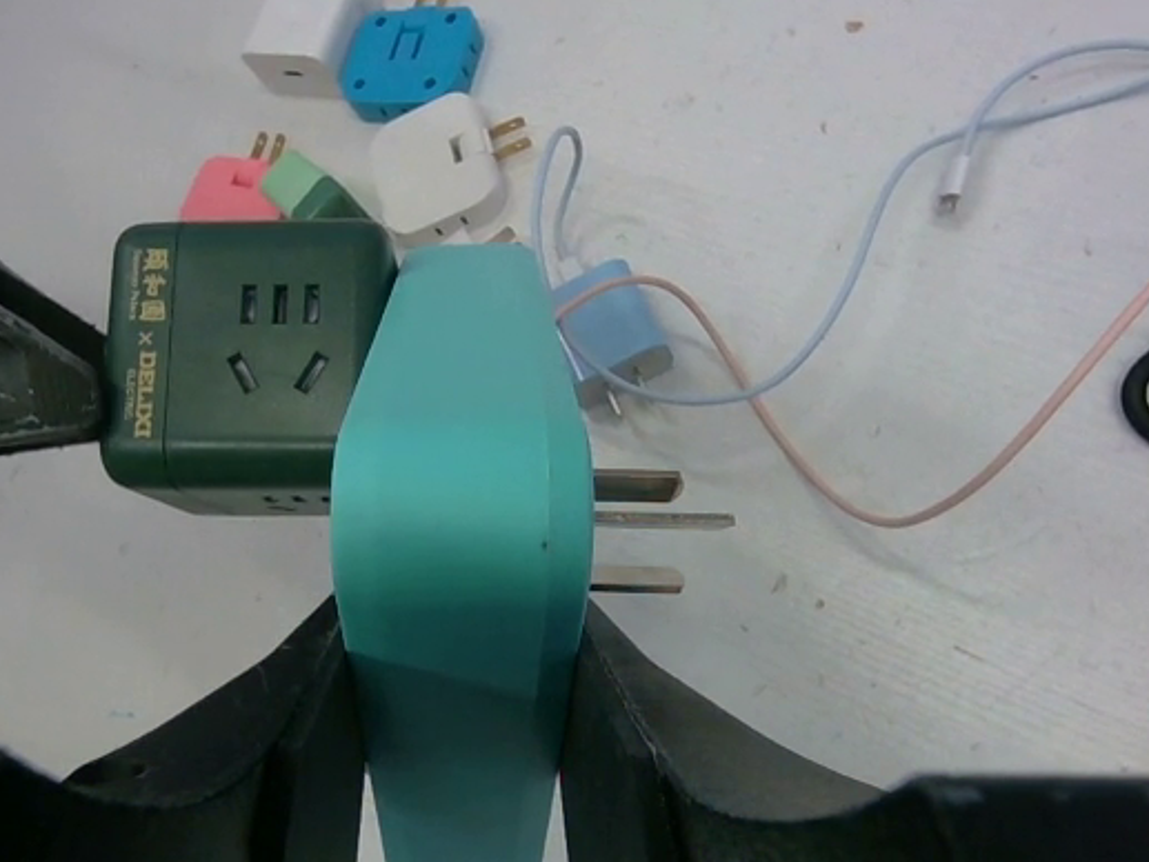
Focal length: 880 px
1. Sweeping a ruler's edge bottom-to-top across the picture, which object does it meet first, the dark green adapter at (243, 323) or the teal power strip?
Options: the dark green adapter | the teal power strip
the teal power strip
2. If this image were mirrored left-to-right, would the dark green adapter then be to the left or right of the plug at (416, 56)?
Options: left | right
right
3. When the dark green adapter is dragged toward the photo's centre, which side of it leads, left or right?
Options: left | right
right
4. At a constant speed, which of the teal power strip or the dark green adapter would the camera reach sooner if heading straight for it?
Options: the dark green adapter | the teal power strip
the teal power strip
